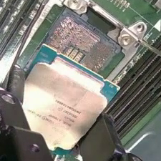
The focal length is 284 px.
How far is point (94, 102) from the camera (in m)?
0.142
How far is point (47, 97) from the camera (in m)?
0.141
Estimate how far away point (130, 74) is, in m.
0.221
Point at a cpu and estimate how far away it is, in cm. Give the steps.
Position in the image: (63, 107)
Endpoints: (25, 82), (93, 123)
Apparent span = sqrt((93 - 25)^2 + (123 - 82)^2) = 79 px
True span: about 4.2 cm
Distance = focal length * true span / apparent span = 284 * 4.2 / 79 = 15.1 cm
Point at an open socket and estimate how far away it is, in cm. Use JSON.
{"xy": [86, 38], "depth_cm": 20.6}
